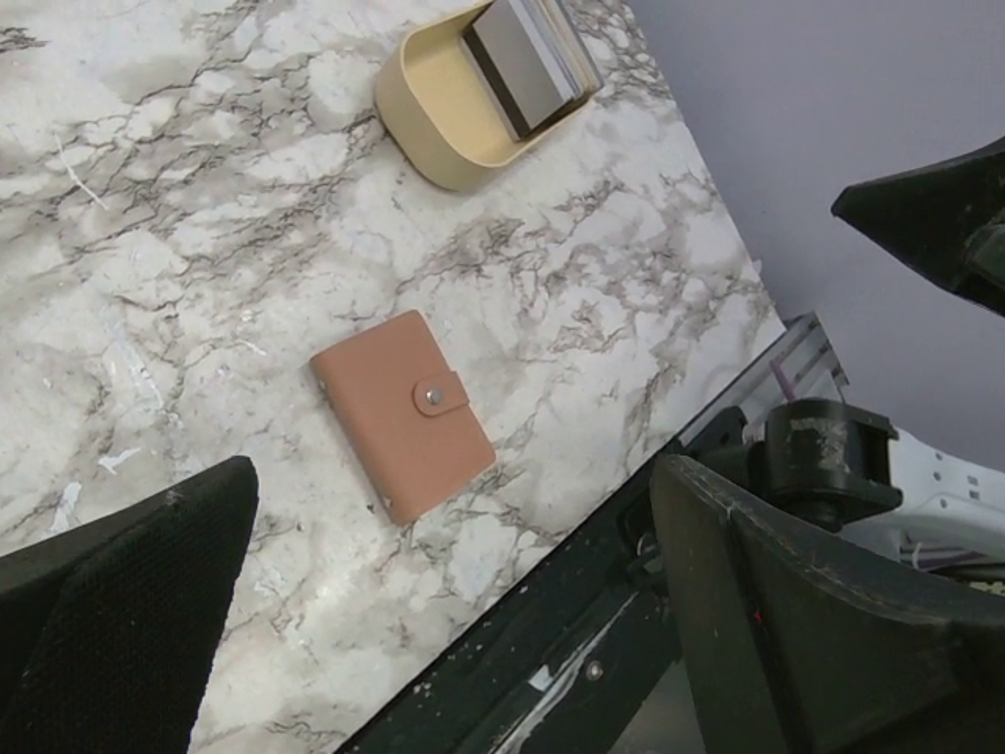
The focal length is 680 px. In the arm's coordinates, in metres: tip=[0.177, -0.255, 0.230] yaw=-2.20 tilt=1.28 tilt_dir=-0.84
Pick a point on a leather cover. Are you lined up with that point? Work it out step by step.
Leather cover: at (394, 388)
Going straight down, the gripper lands at: (188, 552)
Offset right in the image ≈ 0.094 m
Offset up in the image ≈ 0.094 m
Image right, in the arm's axes = (cos(yaw), sin(yaw)) = (cos(-2.20), sin(-2.20)) = (-0.589, -0.808)
Image up, in the arm's axes = (-sin(yaw), cos(yaw)) = (0.808, -0.589)
Move = offset right × image right + offset up × image up = 0.094 × (-0.589, -0.808) + 0.094 × (0.808, -0.589) = (0.021, -0.131) m
Goal = tip + move = (0.177, -0.255) + (0.021, -0.131) = (0.198, -0.386) m
Length of the move = √(0.021² + (-0.131)²) = 0.133 m
Lined up (within 0.02 m)? 0.133 ≥ 0.02, so no
